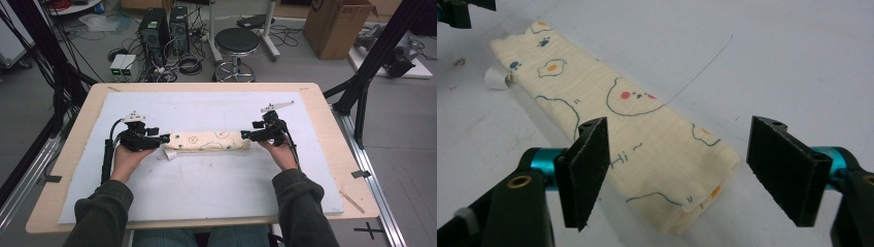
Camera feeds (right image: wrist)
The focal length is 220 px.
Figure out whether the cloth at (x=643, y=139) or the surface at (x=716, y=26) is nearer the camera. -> The cloth at (x=643, y=139).
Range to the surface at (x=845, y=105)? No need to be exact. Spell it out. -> Sixteen centimetres.
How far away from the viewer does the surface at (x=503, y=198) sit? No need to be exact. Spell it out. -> Six centimetres.
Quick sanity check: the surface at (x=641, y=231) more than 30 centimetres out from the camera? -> No.
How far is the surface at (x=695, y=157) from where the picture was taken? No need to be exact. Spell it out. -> Fourteen centimetres.
